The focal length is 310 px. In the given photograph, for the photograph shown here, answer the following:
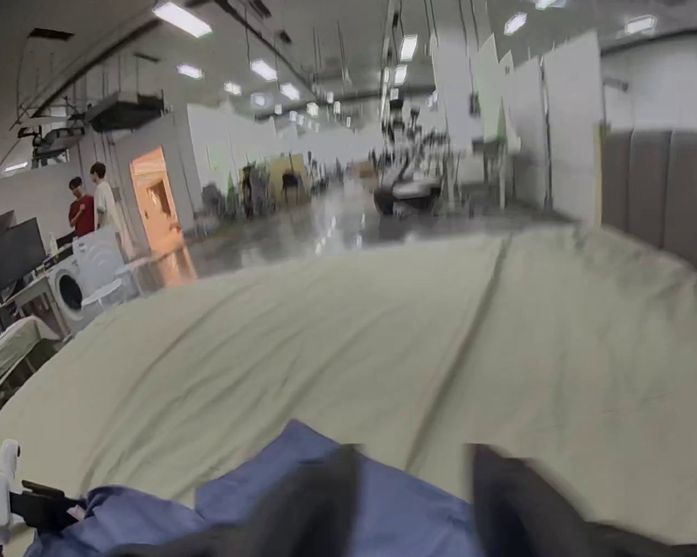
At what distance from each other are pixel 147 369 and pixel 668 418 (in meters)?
0.81

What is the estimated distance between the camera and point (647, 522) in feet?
0.35

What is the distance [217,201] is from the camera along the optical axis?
623.3 cm

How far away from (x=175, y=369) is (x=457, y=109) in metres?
6.07

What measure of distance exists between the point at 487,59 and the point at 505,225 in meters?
2.22

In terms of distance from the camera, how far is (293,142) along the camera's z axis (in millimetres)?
7223

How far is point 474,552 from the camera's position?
14.7 centimetres

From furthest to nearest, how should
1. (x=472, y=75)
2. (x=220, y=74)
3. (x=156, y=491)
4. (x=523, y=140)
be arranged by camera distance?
(x=220, y=74)
(x=472, y=75)
(x=523, y=140)
(x=156, y=491)

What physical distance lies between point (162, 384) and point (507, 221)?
3.25m

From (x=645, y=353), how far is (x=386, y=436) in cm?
35.9

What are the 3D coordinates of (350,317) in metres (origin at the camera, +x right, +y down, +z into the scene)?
(0.004, 0.068, 0.554)

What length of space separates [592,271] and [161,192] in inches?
313.81

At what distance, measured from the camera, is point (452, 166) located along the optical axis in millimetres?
3890

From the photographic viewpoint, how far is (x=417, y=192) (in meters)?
3.80

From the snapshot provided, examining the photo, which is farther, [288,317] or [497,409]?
[288,317]

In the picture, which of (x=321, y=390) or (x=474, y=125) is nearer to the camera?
(x=321, y=390)

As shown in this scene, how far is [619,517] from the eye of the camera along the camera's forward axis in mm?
126

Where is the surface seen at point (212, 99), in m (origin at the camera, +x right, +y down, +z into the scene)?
(-3.454, -4.349, 6.549)

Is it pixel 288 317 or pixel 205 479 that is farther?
pixel 288 317

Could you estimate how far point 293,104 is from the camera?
701.7 cm

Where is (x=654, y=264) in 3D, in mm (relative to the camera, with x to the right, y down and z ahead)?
(698, -63, 488)

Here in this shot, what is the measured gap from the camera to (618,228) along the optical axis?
0.73 m

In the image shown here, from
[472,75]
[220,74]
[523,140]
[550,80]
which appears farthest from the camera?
[220,74]
